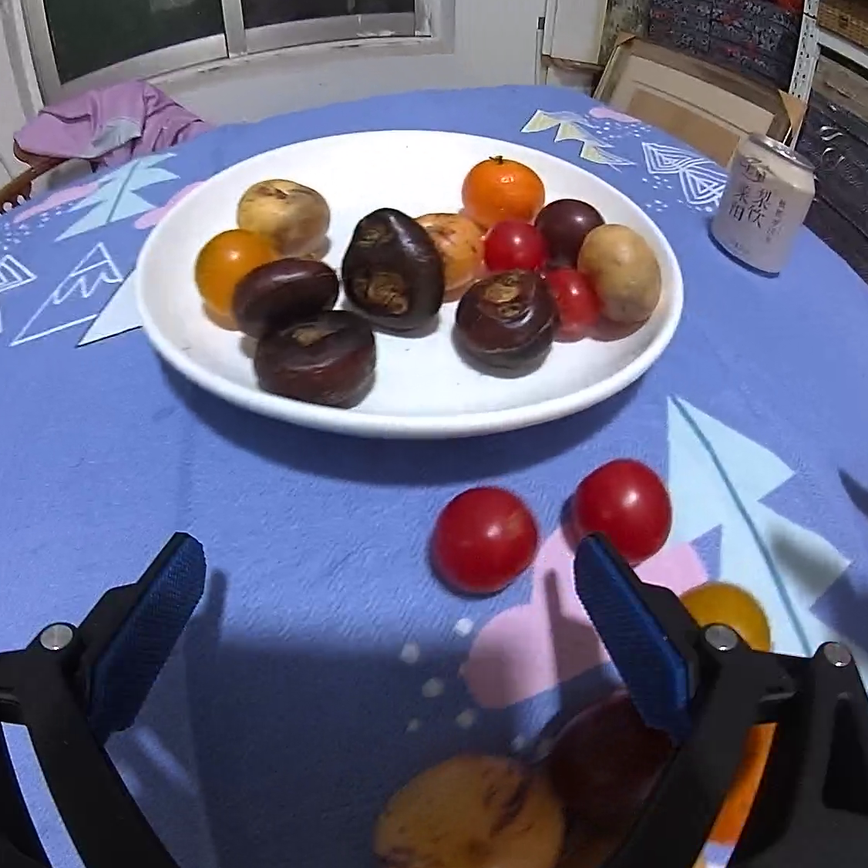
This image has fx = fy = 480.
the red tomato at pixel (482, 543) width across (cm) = 3
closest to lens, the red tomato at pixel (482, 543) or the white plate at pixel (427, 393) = red tomato
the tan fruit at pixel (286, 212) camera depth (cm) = 20
